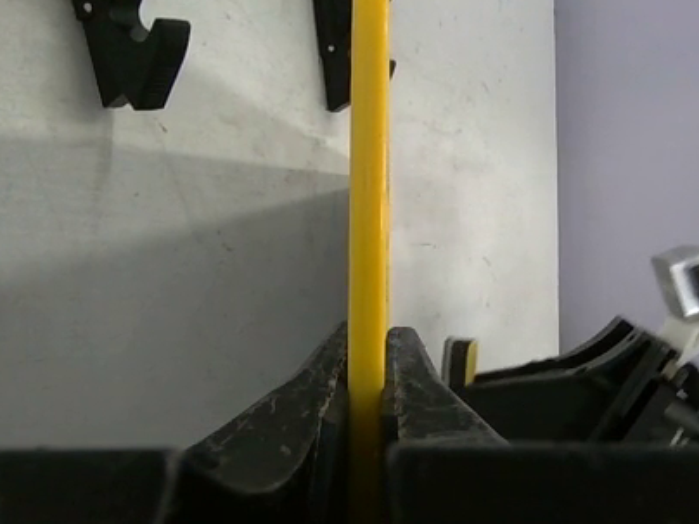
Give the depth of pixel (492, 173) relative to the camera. 572 millimeters.
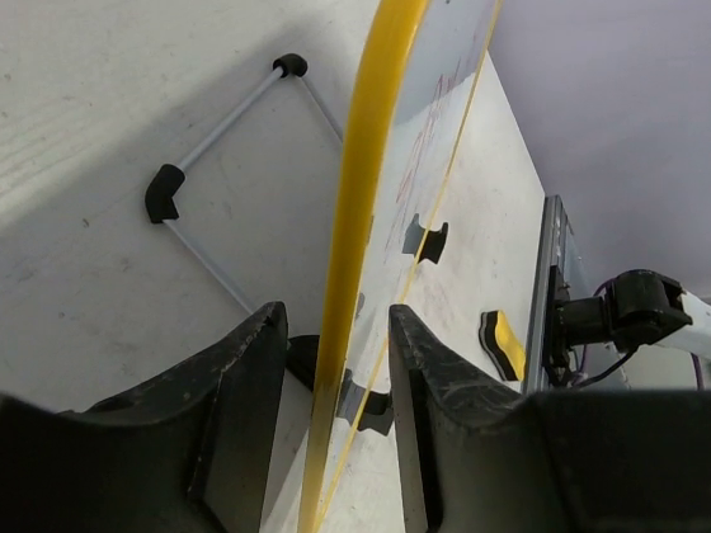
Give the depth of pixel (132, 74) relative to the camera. 208 millimeters.
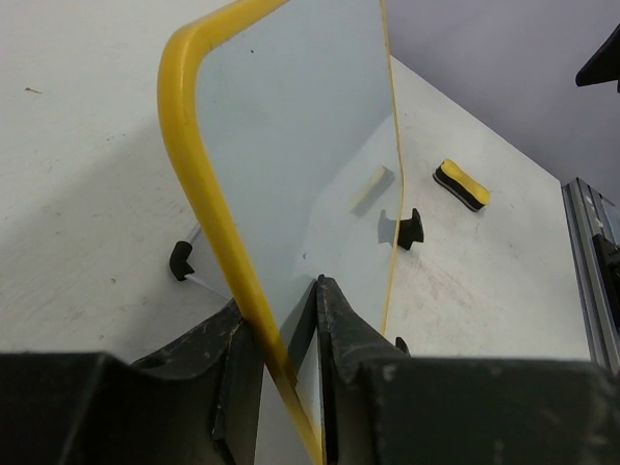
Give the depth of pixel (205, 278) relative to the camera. 257 millimeters.
